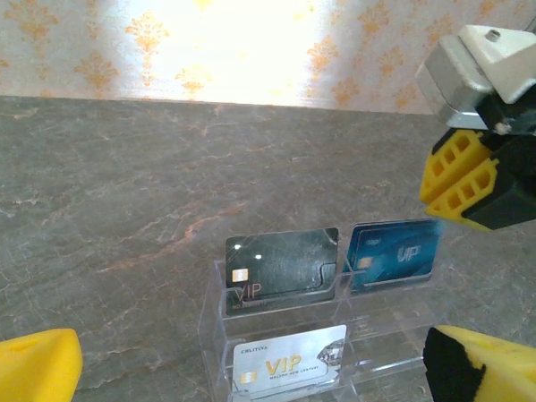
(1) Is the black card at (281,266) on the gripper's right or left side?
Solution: I'm going with right.
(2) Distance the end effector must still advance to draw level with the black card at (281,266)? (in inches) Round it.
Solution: 5 inches ahead.
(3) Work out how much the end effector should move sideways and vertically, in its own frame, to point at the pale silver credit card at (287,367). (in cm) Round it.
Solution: Shift 3 centimeters right and 13 centimeters down.
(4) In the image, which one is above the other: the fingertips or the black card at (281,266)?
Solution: The black card at (281,266) appears above the fingertips in the image.
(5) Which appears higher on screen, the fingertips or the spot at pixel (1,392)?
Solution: In the frame, the fingertips appear higher than the spot at pixel (1,392).
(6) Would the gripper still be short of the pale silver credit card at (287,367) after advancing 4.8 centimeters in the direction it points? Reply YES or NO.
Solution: YES
